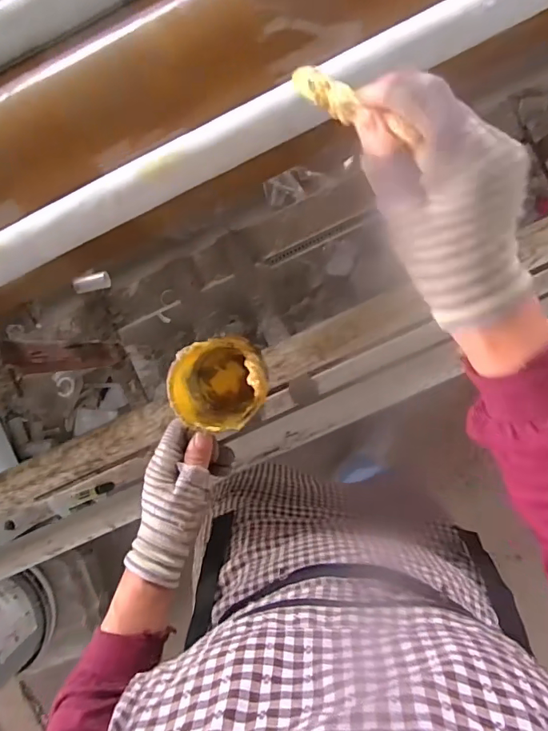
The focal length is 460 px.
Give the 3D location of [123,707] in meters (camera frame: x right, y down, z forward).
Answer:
(-0.080, 0.181, 0.249)

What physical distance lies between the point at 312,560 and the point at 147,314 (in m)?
0.907

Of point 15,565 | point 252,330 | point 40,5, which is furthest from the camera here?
point 252,330

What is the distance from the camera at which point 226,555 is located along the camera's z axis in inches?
20.52

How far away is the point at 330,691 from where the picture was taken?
23.1cm

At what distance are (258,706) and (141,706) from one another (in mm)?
66

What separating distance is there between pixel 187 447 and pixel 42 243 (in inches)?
8.48

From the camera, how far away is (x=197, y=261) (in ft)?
3.681

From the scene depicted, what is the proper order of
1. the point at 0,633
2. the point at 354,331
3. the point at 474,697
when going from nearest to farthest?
1. the point at 474,697
2. the point at 354,331
3. the point at 0,633

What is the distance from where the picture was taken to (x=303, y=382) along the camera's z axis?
117.2cm

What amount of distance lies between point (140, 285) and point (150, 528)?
2.879ft

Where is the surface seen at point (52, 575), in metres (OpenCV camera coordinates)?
(-0.552, 0.521, 1.149)

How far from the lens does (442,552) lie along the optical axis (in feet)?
1.796

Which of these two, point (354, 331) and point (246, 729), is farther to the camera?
point (354, 331)

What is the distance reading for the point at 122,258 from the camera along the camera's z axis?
1.334 m

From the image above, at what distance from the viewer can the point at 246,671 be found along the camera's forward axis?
0.806 ft

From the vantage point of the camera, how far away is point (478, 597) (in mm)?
453

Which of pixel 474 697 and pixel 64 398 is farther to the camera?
pixel 64 398

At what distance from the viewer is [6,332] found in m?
1.298

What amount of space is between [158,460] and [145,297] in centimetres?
84.8

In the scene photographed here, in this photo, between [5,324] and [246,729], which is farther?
[5,324]

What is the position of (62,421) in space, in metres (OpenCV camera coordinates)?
(-0.603, 0.156, 1.294)

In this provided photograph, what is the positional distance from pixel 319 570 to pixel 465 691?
233mm
